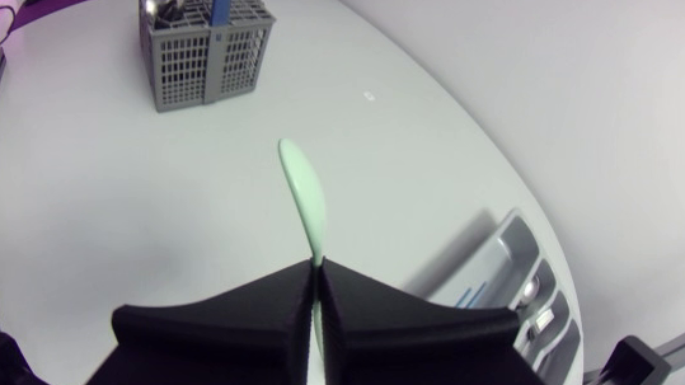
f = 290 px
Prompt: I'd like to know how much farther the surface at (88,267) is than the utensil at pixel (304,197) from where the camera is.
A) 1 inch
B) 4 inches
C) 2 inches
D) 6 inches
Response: B) 4 inches

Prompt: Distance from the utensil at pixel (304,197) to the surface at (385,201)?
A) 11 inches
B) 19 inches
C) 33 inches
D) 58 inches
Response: A) 11 inches

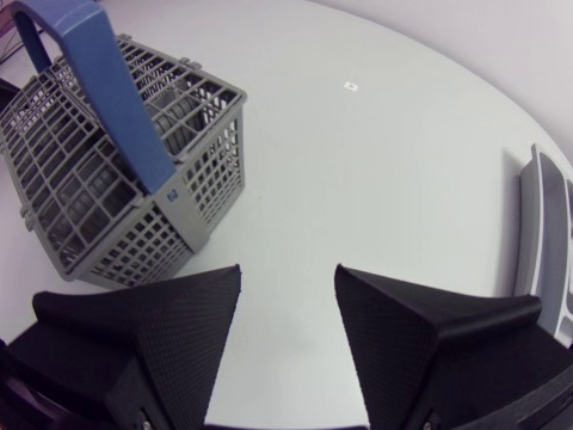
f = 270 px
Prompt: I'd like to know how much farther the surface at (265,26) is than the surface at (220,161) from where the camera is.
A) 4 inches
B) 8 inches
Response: B) 8 inches

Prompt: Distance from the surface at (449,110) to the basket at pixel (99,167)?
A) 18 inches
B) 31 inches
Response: A) 18 inches

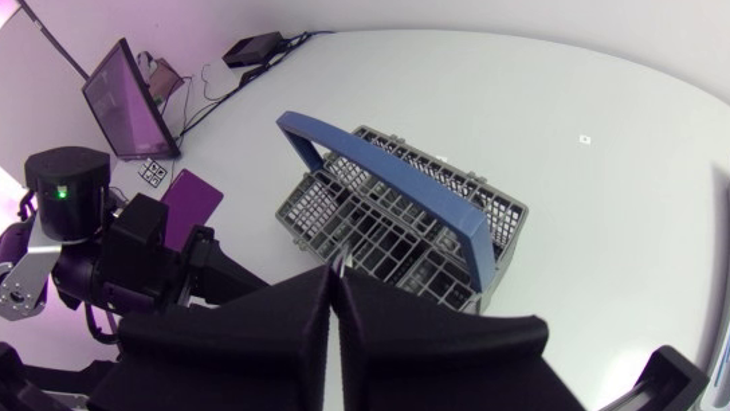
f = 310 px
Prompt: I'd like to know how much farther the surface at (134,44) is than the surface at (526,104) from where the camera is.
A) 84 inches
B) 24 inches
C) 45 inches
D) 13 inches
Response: C) 45 inches

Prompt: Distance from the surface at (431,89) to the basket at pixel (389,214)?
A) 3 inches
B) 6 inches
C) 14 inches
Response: C) 14 inches

